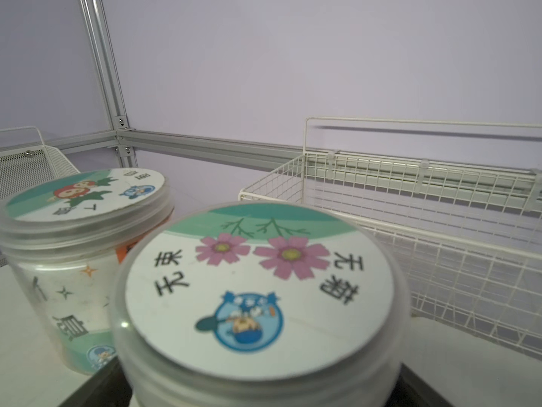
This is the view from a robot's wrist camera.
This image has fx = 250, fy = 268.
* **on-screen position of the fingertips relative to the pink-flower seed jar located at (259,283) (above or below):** Below.
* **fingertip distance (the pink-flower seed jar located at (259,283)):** 4.8cm.
